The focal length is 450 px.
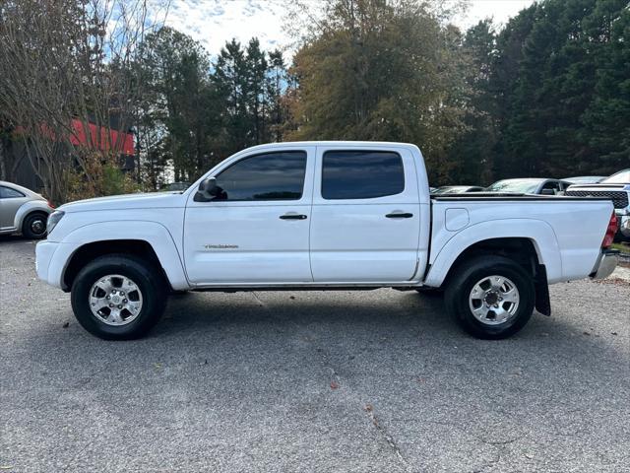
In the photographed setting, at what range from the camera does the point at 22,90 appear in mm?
13430

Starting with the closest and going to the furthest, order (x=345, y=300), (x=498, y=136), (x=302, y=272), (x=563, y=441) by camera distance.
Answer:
(x=563, y=441) < (x=302, y=272) < (x=345, y=300) < (x=498, y=136)

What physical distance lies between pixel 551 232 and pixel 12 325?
5.90 m

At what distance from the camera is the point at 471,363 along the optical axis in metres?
4.07

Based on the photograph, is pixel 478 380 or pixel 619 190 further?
pixel 619 190

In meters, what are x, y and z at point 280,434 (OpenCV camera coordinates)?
(-0.23, 1.28, 2.94)

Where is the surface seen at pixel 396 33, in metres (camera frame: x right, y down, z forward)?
(4.21, -10.48, 23.44)

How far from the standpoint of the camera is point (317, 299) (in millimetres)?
6211

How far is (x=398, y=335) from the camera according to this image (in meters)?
4.78

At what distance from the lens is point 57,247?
450 centimetres

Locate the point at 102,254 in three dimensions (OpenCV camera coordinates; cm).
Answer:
(-222, 19, 473)

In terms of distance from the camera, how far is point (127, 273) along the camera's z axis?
14.8 ft

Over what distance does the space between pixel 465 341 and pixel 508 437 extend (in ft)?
5.71

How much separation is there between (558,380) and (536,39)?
4431 centimetres

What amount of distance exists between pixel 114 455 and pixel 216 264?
2110 mm

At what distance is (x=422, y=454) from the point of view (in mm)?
2730

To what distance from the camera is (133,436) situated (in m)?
2.93

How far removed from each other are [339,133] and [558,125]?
2328 cm

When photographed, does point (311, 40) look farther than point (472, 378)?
Yes

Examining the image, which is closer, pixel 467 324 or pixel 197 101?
pixel 467 324

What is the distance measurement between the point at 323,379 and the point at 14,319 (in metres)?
3.94

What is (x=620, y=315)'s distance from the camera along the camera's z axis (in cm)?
557

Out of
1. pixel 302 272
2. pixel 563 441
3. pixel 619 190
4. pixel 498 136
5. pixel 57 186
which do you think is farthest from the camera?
pixel 498 136
